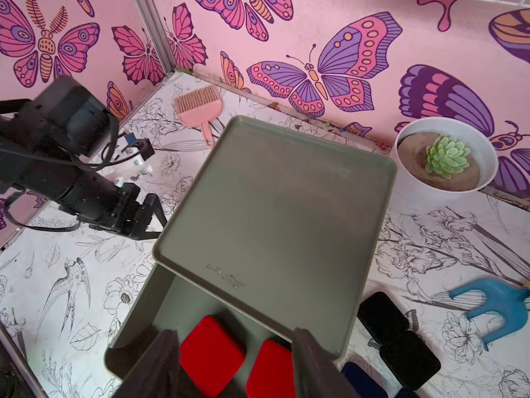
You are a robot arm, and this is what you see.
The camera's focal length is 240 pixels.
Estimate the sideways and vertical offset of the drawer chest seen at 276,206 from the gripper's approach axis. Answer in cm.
The gripper should go 4.3 centimetres right and 2.6 centimetres down.
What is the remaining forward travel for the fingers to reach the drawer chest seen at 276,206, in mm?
That'd be 171 millimetres.
